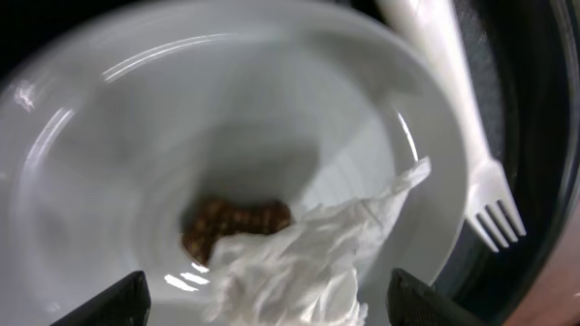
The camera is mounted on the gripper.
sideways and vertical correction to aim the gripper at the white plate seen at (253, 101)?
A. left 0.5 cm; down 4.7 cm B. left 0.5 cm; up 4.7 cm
B

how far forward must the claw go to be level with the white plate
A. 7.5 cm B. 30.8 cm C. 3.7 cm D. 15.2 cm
C

